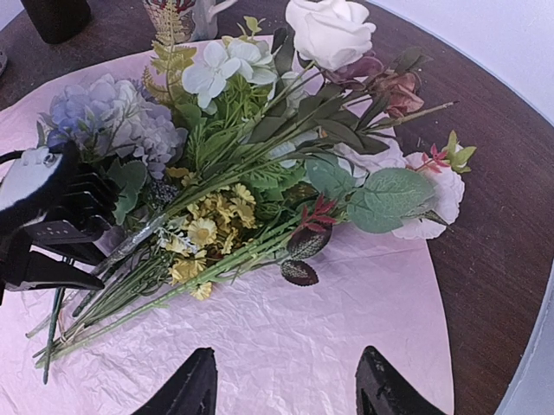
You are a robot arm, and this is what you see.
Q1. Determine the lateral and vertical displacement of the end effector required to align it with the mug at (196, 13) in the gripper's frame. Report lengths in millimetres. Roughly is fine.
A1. Left by 96 millimeters, up by 174 millimeters.

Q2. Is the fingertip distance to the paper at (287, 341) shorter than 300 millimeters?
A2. Yes.

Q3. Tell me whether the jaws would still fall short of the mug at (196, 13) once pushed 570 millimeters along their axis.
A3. No.

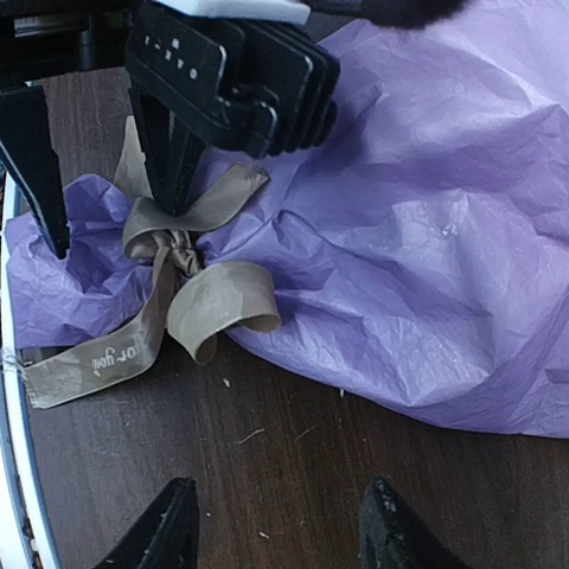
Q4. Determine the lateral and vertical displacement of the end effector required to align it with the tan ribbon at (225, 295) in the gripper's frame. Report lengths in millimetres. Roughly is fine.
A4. Left by 18 millimeters, up by 26 millimeters.

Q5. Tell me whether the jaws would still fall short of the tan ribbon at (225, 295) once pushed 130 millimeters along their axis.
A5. No.

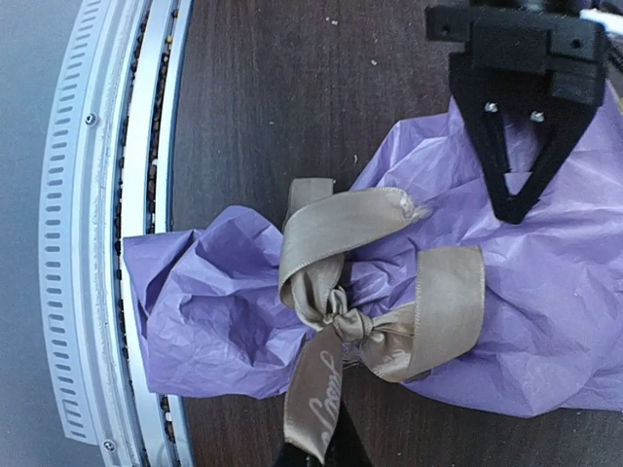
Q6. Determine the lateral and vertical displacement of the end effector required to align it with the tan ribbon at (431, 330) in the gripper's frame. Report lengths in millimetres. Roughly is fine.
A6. Right by 43 millimeters, up by 3 millimeters.

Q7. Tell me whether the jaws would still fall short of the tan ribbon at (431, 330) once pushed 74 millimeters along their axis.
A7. No.

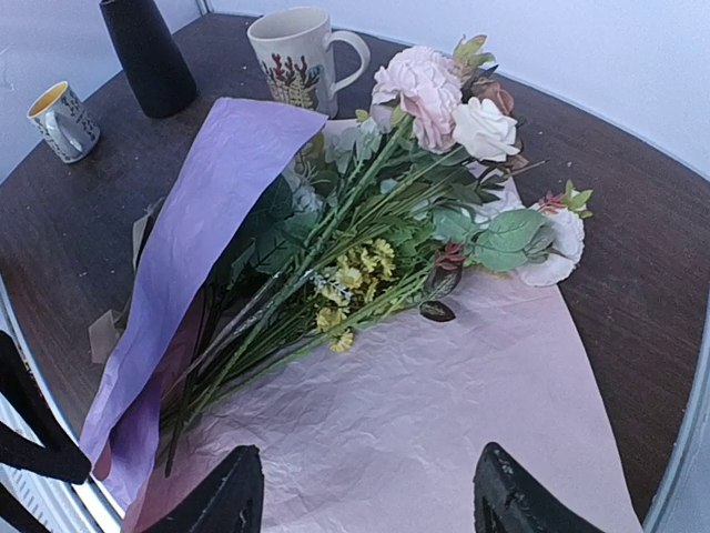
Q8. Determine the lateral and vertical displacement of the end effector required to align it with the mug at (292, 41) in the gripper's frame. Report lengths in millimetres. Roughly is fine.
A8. Left by 72 millimeters, up by 161 millimeters.

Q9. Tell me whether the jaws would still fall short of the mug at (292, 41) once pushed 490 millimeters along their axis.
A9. No.

